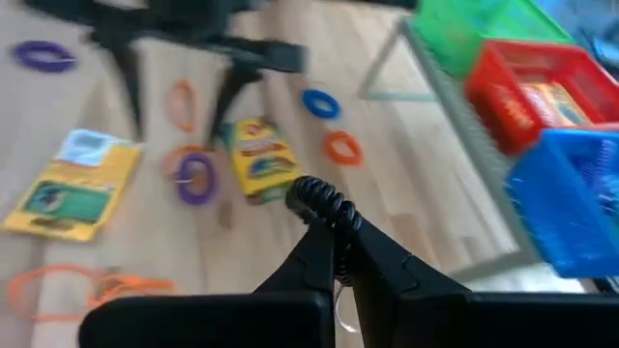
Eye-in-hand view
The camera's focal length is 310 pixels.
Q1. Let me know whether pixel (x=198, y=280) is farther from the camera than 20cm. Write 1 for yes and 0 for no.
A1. 1

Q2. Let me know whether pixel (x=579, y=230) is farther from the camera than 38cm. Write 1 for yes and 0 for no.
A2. 0

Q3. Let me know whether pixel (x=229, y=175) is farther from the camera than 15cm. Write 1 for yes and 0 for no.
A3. 1

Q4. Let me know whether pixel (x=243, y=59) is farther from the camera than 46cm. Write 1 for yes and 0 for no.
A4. 0

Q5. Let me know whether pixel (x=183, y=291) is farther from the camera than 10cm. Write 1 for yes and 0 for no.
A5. 1

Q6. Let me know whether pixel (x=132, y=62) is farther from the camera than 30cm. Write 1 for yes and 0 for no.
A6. 0

